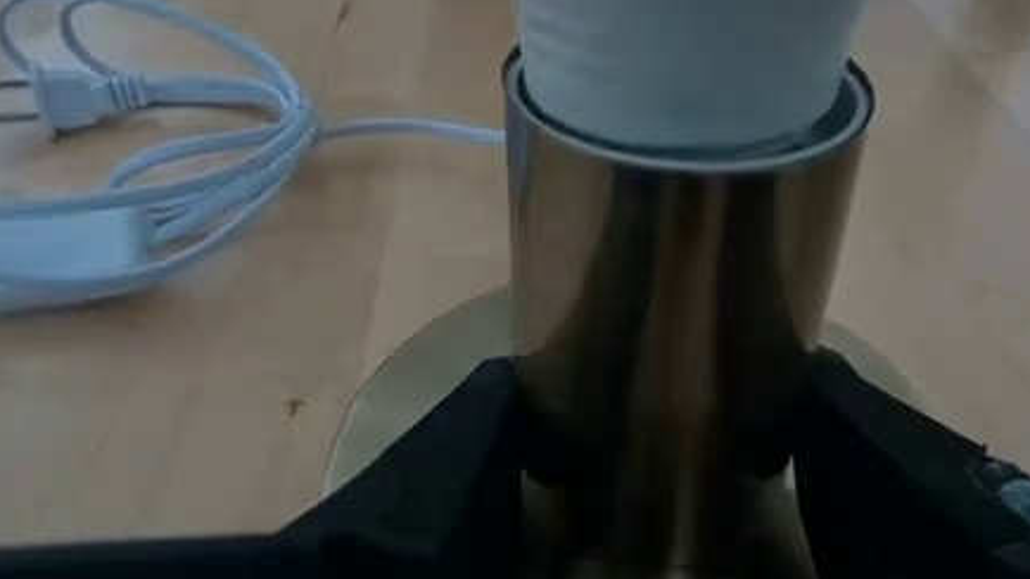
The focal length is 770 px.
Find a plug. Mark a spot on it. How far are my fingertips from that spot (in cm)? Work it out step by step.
Where the fingertips would meet: at (661, 392), depth ≈ 11.0 cm
Plug: at (79, 98), depth ≈ 28.6 cm
Forward = object depth - fingertip depth = 28.6 - 11.0 = 17.6 cm
Right of the fingertips ≈ -20.2 cm
Down from the fingertips ≈ -7.9 cm
Total distance = sqrt(forward^2 + right^2 + down^2) = sqrt(17.6^2 + (-20.2)^2 + (-7.9)^2) = 27.9 cm
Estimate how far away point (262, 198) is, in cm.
25.3
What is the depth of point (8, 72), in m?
0.32
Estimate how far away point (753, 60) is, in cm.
6.6
